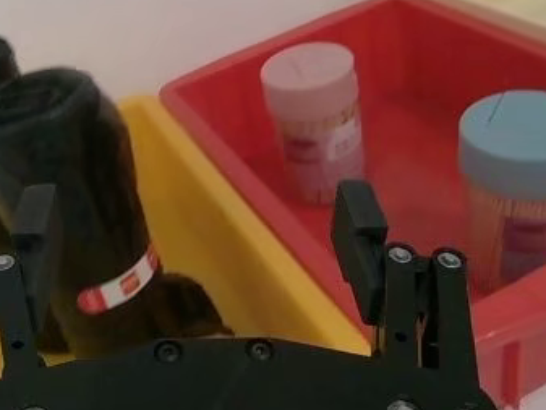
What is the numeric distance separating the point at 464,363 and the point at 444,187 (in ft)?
0.86

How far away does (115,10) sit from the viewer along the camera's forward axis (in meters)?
0.42

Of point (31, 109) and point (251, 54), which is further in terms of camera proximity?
point (251, 54)

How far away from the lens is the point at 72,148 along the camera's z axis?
0.19 meters

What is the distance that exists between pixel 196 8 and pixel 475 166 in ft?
0.84

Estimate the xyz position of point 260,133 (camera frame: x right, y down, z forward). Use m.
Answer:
(-0.009, -0.049, 0.435)

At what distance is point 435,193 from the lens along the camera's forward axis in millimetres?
391

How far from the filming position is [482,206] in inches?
11.54

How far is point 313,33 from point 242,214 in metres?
0.19

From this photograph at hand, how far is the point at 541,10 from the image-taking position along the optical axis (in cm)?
56.5

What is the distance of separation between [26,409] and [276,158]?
335 mm

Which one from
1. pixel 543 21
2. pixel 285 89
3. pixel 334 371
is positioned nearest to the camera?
pixel 334 371

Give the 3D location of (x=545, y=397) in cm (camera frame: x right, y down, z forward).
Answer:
(11.0, 7.8, 28.8)

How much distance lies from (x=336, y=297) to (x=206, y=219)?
103 mm

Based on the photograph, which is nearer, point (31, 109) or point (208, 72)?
point (31, 109)

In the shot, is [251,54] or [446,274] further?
[251,54]

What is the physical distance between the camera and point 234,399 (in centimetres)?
11.2

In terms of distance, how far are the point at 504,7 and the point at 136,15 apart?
31.0 cm

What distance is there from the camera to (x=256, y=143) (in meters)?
0.44

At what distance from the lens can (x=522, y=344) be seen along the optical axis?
0.25 meters

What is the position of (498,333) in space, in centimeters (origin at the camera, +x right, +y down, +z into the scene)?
(7.2, 4.1, 22.4)

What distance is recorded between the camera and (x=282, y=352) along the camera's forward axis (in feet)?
0.40

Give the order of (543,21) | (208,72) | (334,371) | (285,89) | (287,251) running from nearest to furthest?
(334,371)
(287,251)
(285,89)
(208,72)
(543,21)
